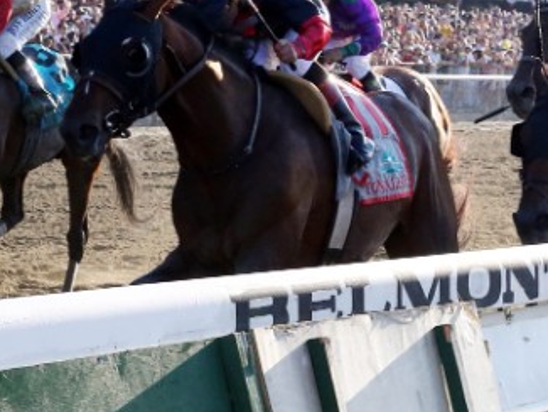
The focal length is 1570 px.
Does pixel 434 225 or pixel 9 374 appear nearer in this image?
pixel 9 374

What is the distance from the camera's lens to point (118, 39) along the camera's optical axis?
5033 millimetres

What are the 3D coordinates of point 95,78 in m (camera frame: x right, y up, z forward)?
(-0.56, 0.40, 5.01)

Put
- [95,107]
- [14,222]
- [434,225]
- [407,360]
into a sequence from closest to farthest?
1. [407,360]
2. [95,107]
3. [434,225]
4. [14,222]

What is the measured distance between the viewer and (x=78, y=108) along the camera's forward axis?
4974mm

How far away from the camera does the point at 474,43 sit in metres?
26.7

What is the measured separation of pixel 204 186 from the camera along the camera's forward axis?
207 inches

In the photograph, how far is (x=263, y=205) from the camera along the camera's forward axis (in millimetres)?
5189

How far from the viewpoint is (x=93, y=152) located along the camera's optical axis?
16.0 feet

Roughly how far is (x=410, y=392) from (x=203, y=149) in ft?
8.56

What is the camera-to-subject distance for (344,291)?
2.66 m

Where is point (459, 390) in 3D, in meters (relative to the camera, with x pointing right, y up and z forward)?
(0.32, -0.32, 2.75)

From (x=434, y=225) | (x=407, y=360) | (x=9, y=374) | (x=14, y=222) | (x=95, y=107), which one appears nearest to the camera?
(x=9, y=374)

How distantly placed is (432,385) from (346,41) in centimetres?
394

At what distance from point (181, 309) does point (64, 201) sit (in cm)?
1006

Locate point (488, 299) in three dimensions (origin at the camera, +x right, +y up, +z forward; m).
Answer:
(0.40, -0.17, 2.91)

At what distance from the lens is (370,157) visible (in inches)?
217

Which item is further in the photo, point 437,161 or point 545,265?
point 437,161

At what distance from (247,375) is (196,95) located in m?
2.84

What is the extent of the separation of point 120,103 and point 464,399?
2472mm

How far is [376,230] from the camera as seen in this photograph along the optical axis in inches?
224

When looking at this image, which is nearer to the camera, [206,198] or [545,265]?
[545,265]

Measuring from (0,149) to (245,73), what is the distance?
3777 mm
